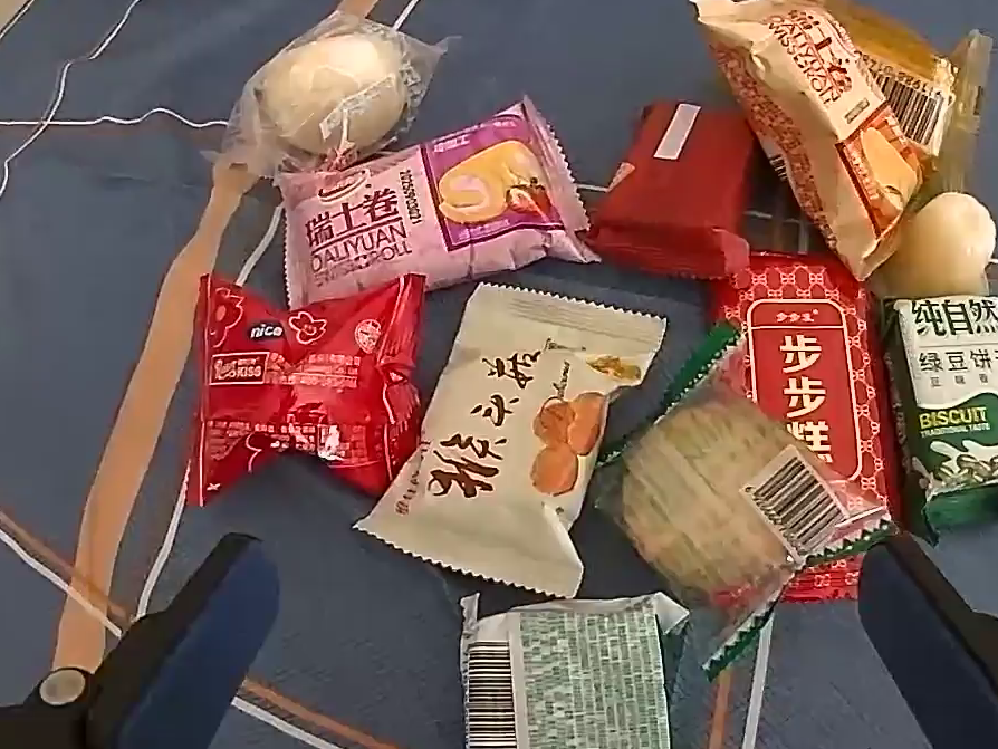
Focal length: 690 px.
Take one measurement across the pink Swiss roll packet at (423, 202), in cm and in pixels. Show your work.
Real span ≈ 9.8 cm
Edge pixels: (286, 226), (571, 177)
Apparent span = √((571 - 286)² + (226 - 177)²) = 289 px
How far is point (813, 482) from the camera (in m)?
0.16
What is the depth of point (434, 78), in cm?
28.0
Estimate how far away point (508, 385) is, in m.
0.20
